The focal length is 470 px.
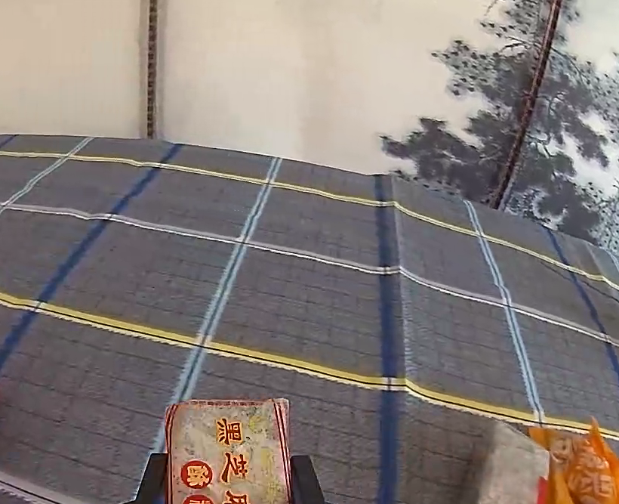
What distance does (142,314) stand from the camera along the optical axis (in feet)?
0.840

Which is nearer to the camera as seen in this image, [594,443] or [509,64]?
[594,443]

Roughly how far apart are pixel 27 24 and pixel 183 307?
569 mm

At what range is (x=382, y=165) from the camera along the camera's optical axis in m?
0.634

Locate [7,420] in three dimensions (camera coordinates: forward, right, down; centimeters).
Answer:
(17.7, -14.3, 7.6)

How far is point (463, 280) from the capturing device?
353mm

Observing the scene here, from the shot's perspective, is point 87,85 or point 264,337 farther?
point 87,85

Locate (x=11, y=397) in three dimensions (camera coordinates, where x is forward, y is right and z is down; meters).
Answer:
(0.188, -0.147, 0.068)

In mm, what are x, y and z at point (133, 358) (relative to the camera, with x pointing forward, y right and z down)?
(226, -92, 55)

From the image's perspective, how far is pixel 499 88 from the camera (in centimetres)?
55.2

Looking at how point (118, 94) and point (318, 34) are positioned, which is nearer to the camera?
point (318, 34)

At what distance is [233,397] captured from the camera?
0.720 feet

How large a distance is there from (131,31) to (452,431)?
1.966 ft

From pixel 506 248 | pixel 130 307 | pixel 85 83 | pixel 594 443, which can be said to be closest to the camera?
pixel 594 443

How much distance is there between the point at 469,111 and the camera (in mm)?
576

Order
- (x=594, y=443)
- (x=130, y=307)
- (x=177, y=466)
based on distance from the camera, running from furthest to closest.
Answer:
(x=130, y=307), (x=594, y=443), (x=177, y=466)

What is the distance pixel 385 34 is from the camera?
53.8 cm

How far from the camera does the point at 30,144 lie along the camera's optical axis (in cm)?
45.0

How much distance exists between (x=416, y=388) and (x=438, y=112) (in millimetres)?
441

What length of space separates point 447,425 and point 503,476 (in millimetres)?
55

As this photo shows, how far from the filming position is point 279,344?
0.256 metres

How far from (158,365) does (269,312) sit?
0.256 feet

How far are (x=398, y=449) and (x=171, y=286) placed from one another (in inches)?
6.58
